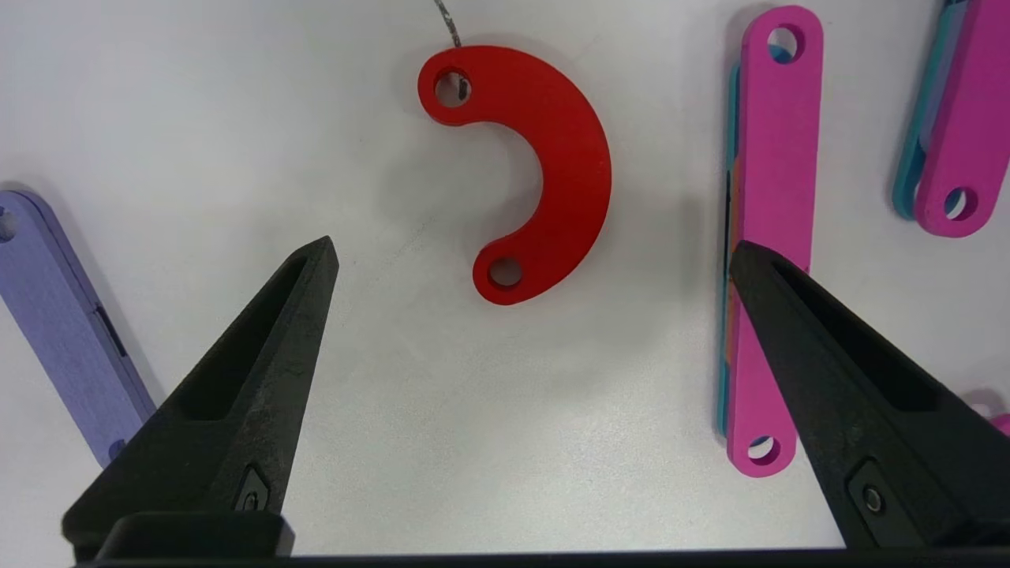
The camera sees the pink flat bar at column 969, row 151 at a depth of 132 mm.
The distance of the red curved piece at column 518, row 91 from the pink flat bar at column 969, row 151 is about 119 mm.
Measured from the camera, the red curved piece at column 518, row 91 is 131 mm away.
